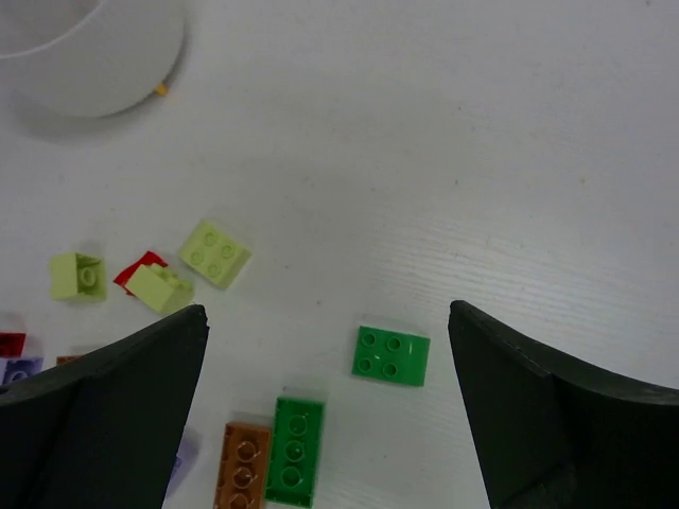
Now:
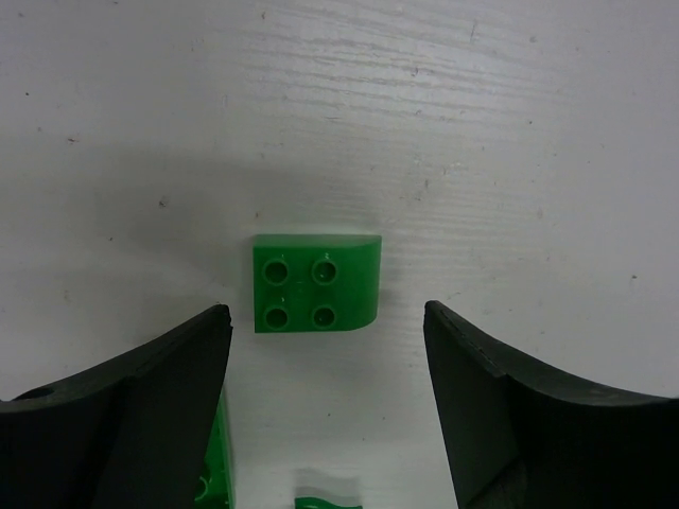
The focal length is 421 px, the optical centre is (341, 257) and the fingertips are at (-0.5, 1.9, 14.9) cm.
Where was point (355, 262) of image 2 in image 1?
[412, 344]
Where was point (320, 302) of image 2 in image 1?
[389, 361]
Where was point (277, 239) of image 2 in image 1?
[373, 328]
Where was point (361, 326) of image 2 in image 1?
[413, 385]
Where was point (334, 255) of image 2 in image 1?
[400, 336]
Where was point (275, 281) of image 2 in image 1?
[367, 343]
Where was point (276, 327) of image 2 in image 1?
[363, 370]
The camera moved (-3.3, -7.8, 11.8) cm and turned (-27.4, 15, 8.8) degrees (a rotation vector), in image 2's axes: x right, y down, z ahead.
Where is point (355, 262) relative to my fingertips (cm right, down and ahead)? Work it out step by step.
In image 1: (412, 344)
Lens distortion: small
Without the rotation = (412, 344) rotated by (27.4, -15, -8.8) degrees = (296, 135)
Disparity in y = 135 − 262 = -127 px
Pixels from centre = 135 − 257 = -122 px
Depth = (focal length × move down − pixels from centre × move ahead) / disparity = (421 × (-7.8) − (-122) × 11.8) / (-127) = (-3283.8 − (-1439.6)) / (-127) = -1844.2 / (-127) = 14.5 cm
Right of the camera = (x − centre x) × depth / focal length = (355 − 341) × 14.5 / 421 = 0.5 cm
Down from the camera = (y − centre y) × depth / focal length = (262 − 257) × 14.5 / 421 = 0.2 cm
Offset = (right, down, depth) − fingertips = (0.5, 0.2, 14.5) − (-0.5, 1.9, 14.9) = (1.0, -1.7, -0.4) cm
Between the fingers? maybe
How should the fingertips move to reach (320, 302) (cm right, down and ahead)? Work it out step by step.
In image 1: (389, 361)
Lens distortion: small
Without the rotation = (389, 361) rotated by (27.4, -15, -8.8) degrees = (276, 155)
Disparity in y = 155 − 302 = -147 px
Pixels from centre = 155 − 257 = -102 px
Depth = (focal length × move down − pixels from centre × move ahead) / disparity = (421 × (-7.8) − (-102) × 11.8) / (-147) = (-3283.8 − (-1203.6)) / (-147) = -2080.2 / (-147) = 14.2 cm
Right of the camera = (x − centre x) × depth / focal length = (320 − 341) × 14.2 / 421 = -0.7 cm
Down from the camera = (y − centre y) × depth / focal length = (302 − 257) × 14.2 / 421 = 1.5 cm
Offset = (right, down, depth) − fingertips = (-0.7, 1.5, 14.2) − (-0.5, 1.9, 14.9) = (-0.2, -0.4, -0.7) cm
Between the fingers? yes
